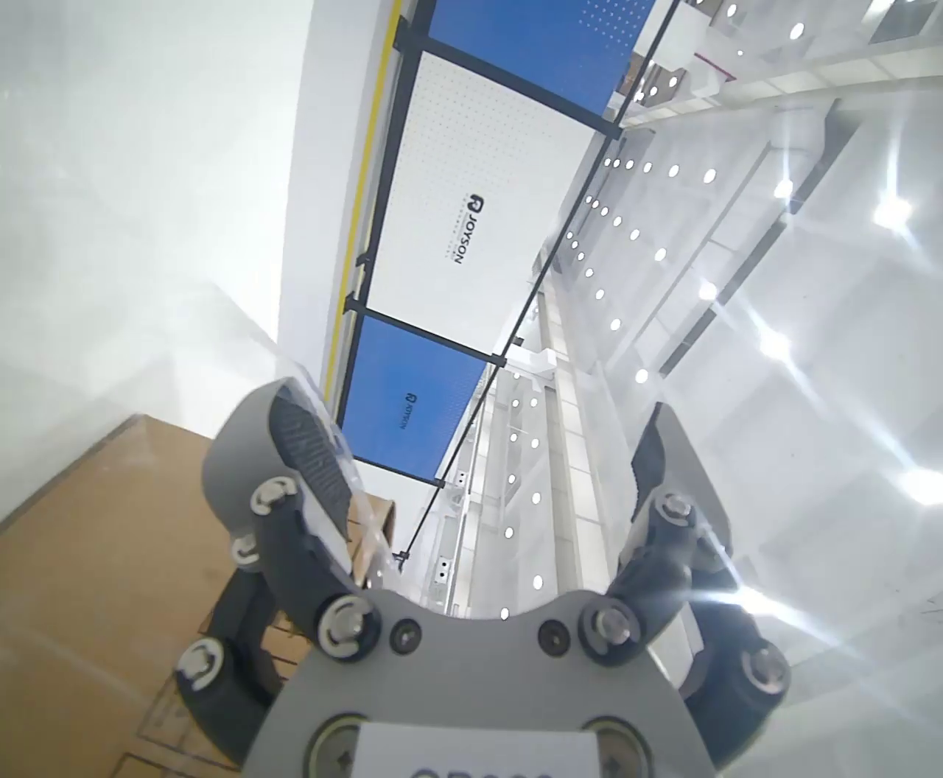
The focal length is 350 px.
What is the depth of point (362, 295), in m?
2.40
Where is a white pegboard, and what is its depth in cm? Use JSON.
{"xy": [473, 136], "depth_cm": 181.5}
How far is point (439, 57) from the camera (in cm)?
161.8
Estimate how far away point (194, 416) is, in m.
0.26
